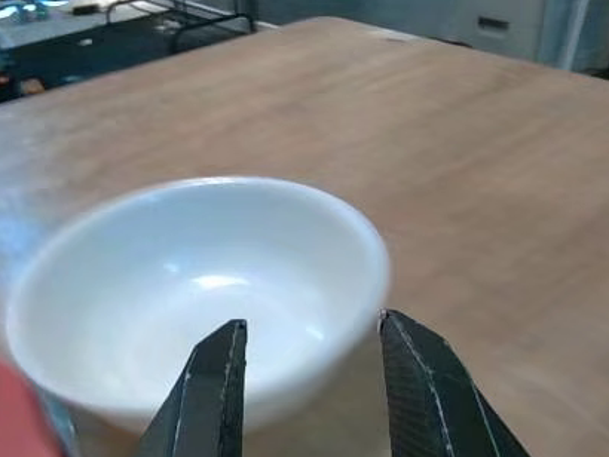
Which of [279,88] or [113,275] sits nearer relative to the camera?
[113,275]

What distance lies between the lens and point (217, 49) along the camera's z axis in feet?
2.328

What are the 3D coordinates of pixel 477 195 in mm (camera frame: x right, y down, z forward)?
(105, -20, 379)

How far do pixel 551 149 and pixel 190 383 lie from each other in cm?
39.7

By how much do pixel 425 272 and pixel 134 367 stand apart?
15.2 centimetres

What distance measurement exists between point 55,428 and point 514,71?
499 mm

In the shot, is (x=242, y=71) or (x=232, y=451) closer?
(x=232, y=451)

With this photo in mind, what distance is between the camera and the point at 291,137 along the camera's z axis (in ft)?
1.563

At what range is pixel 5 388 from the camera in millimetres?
236

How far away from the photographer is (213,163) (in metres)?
0.447

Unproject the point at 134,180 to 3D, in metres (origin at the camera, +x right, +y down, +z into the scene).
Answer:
(-0.123, -0.035, 0.432)

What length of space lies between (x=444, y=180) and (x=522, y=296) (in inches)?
4.80

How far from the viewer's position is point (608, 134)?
441mm

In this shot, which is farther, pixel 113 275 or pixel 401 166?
pixel 401 166

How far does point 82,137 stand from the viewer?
508 mm

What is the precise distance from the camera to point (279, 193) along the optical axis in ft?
1.000

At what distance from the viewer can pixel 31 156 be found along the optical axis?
482 millimetres

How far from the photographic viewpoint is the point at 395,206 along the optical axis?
37.3 cm

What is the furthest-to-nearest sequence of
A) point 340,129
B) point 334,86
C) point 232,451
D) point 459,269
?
1. point 334,86
2. point 340,129
3. point 459,269
4. point 232,451

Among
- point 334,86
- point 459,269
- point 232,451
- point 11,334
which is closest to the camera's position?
point 232,451

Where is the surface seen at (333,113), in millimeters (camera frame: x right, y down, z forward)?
(23, -96, 513)

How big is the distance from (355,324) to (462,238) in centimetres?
14.7

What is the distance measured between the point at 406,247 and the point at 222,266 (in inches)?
3.99
